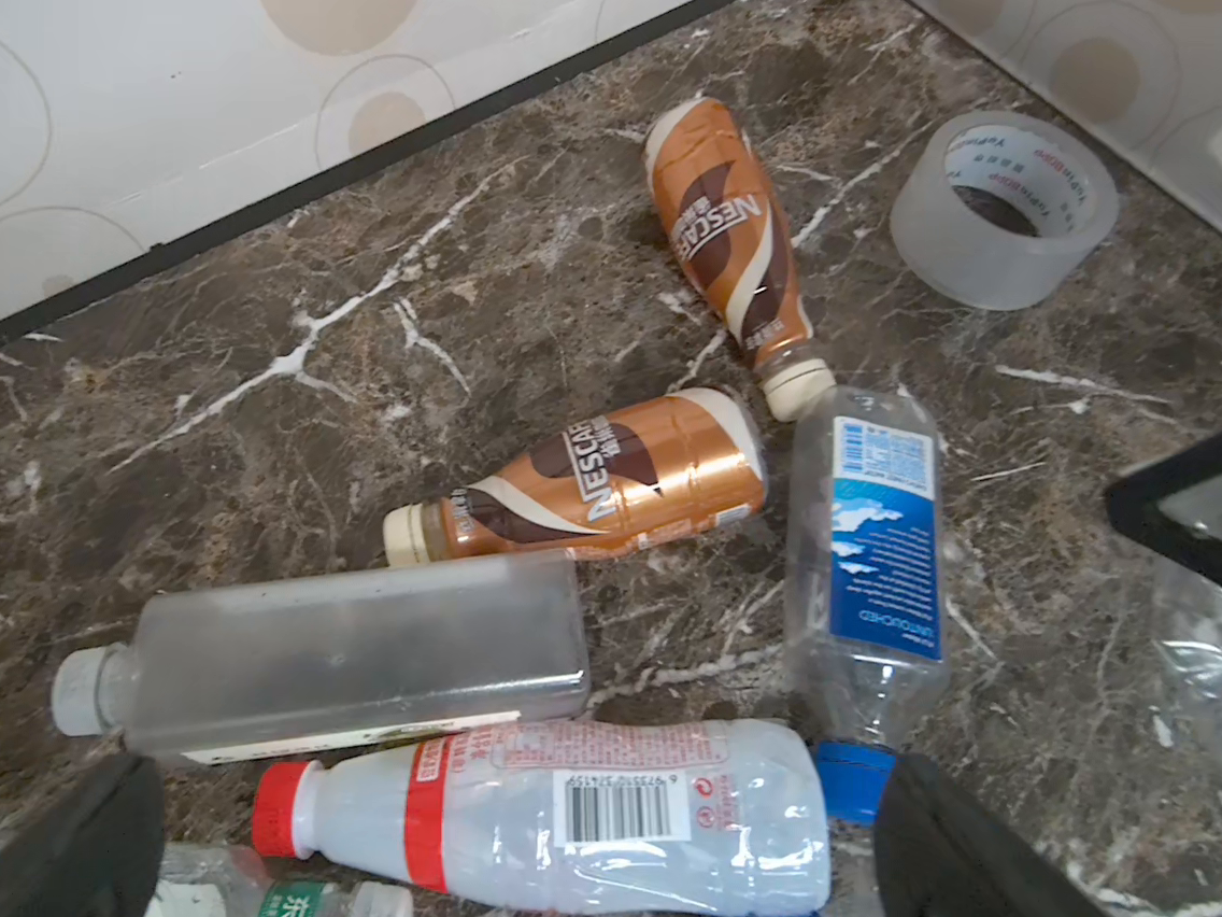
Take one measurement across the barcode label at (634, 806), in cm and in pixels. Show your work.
True size ~ 4.5 cm
Edge pixels: (555, 809), (687, 805)
Apparent size = sqrt((687 - 555)**2 + (809 - 805)**2) = 132 px
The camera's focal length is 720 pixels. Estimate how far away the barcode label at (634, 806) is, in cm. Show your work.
Depth = focal length * true size / apparent size = 720 * 4.5 / 132 = 24.5 cm
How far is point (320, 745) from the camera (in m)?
0.272
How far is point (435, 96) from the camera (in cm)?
49.8
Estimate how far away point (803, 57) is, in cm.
50.0
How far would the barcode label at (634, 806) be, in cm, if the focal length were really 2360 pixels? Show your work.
Depth = focal length * true size / apparent size = 2360 * 4.5 / 132 = 80.5 cm
